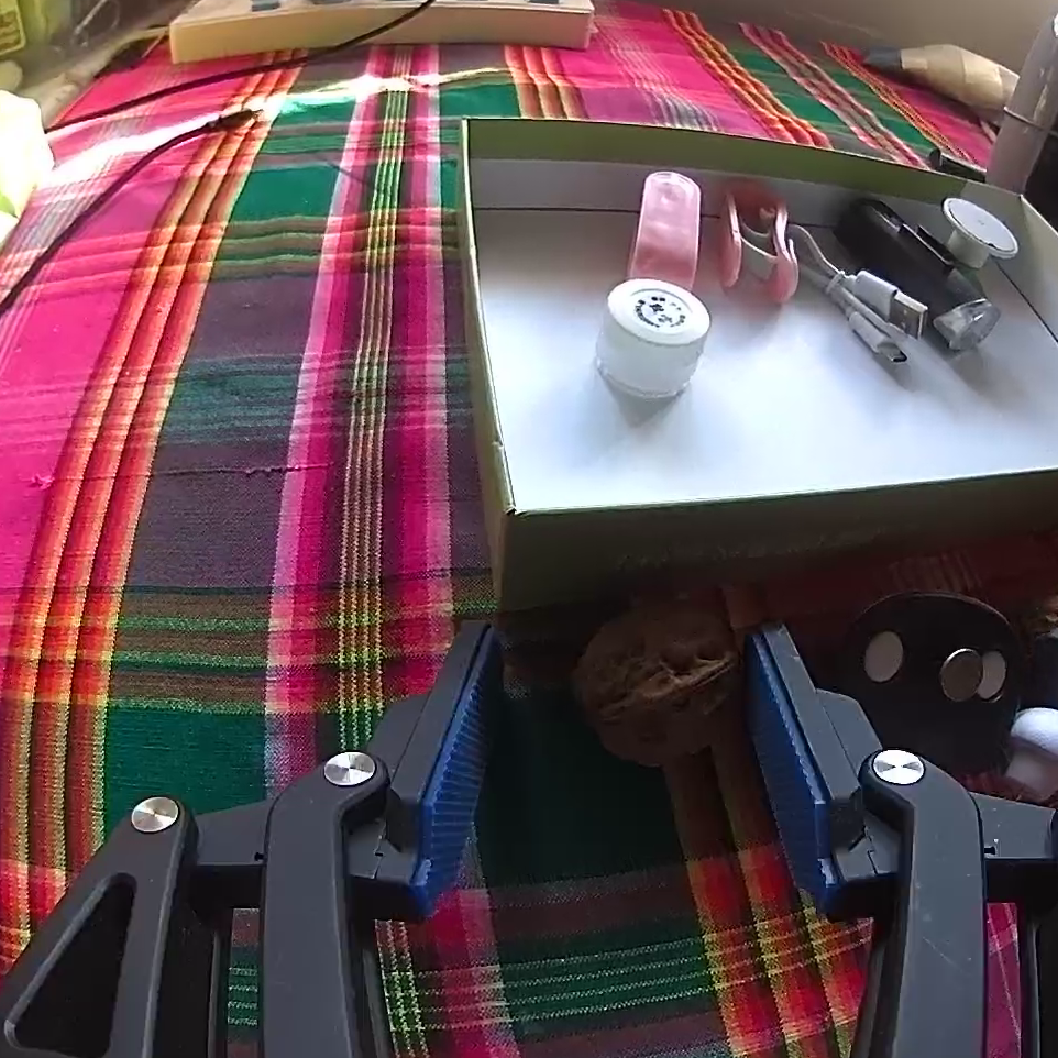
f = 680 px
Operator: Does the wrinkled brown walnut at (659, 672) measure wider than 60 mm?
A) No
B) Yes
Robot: A
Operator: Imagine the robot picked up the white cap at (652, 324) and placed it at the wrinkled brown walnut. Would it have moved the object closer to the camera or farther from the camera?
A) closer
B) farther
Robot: A
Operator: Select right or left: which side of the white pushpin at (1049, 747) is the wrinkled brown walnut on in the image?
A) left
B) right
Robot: A
